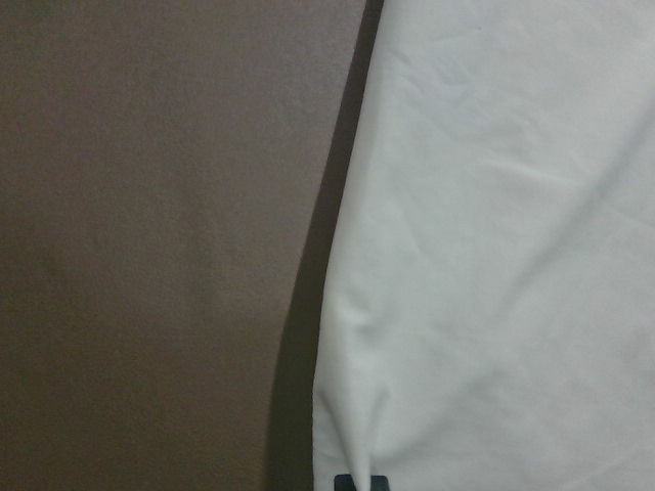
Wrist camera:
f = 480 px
The distance from the camera to the spot at pixel 521,44 is 21.1 cm.
Measured from the camera, the spot at pixel 223,33 is 15.8 cm away.
Seen from the camera, the spot at pixel 14,284 lies at a depth of 12.9 cm.
The distance from the spot at pixel 425,204 to the spot at pixel 563,297 is 7.9 cm.
In this image, the depth of the spot at pixel 596,254 is roughly 21.8 cm.
